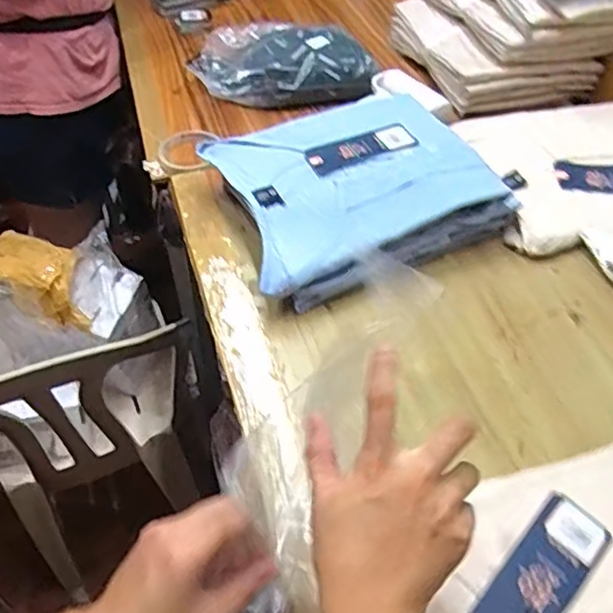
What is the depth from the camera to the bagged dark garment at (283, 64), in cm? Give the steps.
Edges: (187, 64), (377, 64)
Physical size across the view ≈ 26.9 cm
Size in the image = 377 − 187 = 190 px
Focal length ≈ 600 px
Distance = focal length × physical size ÷ size in the image = 600 × 26.9 ÷ 190 = 84.9 cm
